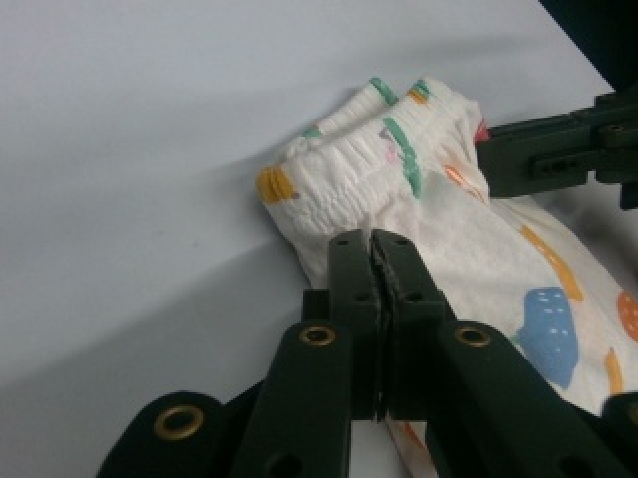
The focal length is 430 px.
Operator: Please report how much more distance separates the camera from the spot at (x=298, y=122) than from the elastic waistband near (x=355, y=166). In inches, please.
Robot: 2 in.
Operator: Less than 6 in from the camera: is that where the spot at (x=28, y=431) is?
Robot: yes
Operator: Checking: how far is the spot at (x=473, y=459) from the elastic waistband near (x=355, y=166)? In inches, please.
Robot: That's roughly 3 in.
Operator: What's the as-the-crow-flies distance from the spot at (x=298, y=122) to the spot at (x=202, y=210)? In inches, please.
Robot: It comes to 2 in.
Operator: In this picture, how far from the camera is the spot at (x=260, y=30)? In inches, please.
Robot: 7 in or so.
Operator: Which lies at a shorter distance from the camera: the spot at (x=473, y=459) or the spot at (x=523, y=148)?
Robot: the spot at (x=473, y=459)
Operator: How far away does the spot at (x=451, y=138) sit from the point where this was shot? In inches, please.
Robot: Approximately 6 in.
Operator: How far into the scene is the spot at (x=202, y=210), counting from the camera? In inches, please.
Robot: Maybe 5 in.
